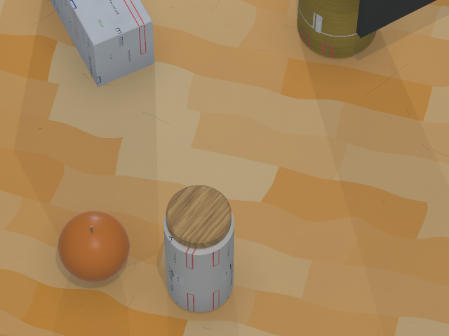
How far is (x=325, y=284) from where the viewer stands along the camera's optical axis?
182.1cm

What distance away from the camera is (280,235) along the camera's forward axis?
1.846m

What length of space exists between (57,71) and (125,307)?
0.269 m

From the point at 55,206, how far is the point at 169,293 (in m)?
0.146

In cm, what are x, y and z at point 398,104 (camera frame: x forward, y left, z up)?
(191.6, -17.1, 6.2)

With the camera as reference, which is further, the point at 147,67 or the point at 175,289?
the point at 147,67

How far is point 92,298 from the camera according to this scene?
181.4 cm

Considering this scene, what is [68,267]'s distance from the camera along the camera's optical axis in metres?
1.789

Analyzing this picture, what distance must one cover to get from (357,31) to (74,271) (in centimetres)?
35.3

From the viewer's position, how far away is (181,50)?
1.946 meters

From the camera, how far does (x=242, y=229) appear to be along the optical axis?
1849 millimetres

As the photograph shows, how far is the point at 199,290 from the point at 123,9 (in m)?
0.298

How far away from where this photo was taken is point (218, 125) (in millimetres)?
1904

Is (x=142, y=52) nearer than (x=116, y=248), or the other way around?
(x=116, y=248)

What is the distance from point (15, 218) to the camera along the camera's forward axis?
6.083 ft

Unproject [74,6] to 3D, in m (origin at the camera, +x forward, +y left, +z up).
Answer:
(1.878, 0.145, 0.156)

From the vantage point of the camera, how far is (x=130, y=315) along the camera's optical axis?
1806 mm

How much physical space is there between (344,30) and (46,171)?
0.319 m

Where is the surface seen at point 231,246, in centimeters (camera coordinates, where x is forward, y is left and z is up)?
(172.3, -0.6, -6.9)

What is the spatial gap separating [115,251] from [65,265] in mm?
50
